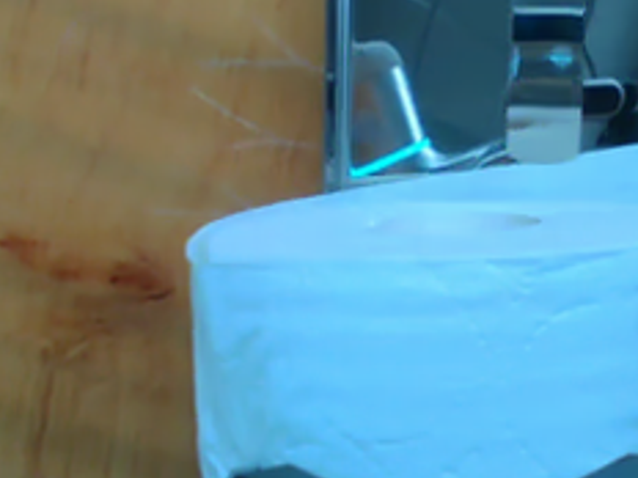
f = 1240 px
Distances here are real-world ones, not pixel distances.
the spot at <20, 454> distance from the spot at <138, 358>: 43 mm
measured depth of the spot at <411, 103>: 354 mm
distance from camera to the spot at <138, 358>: 376 mm
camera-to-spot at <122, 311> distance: 375 mm
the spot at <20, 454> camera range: 381 mm
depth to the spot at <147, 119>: 369 mm
